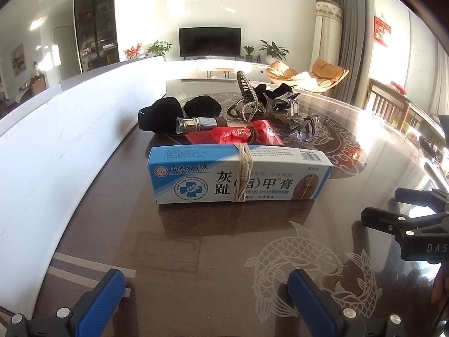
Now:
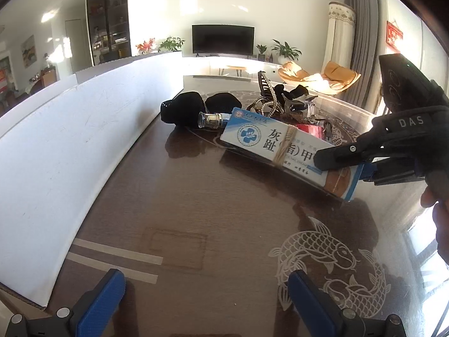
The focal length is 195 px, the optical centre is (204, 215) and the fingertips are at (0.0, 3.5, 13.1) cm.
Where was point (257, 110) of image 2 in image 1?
[238, 111]
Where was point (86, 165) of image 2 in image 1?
[62, 180]
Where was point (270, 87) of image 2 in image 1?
[250, 87]
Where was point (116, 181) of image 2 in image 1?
[95, 194]
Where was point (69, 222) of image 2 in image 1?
[47, 238]
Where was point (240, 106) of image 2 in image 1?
[221, 109]
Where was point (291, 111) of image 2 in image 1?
[274, 110]
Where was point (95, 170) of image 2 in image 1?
[71, 183]
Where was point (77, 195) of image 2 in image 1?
[55, 211]
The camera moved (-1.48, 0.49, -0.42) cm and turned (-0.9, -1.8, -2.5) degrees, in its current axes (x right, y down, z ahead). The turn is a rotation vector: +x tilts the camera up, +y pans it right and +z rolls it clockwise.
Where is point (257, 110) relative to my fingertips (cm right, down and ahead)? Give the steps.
Match in image 1: (238, 111)
Lens distortion: too large to triangulate
Depth by eye ≈ 24.4 cm
Right of the camera ≈ 7.6 cm
Down from the camera ≈ -15.0 cm
From the fingertips = (right, down, depth) − fingertips = (7.6, -15.0, 24.4) − (0.0, 3.5, 13.1) = (7.6, -18.5, 11.3) cm
If I closed now, would that point be between the fingertips? no
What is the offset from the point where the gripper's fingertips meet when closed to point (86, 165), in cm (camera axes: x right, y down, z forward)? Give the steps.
Match in image 1: (62, 180)
Lens distortion: too large to triangulate
Depth by eye ≈ 13.7 cm
Right of the camera ≈ -9.9 cm
Down from the camera ≈ -4.1 cm
From the fingertips = (right, down, depth) − fingertips = (-9.9, -4.1, 13.7) − (0.0, 3.5, 13.1) = (-9.9, -7.6, 0.6) cm
If I closed now, would that point be between the fingertips? no
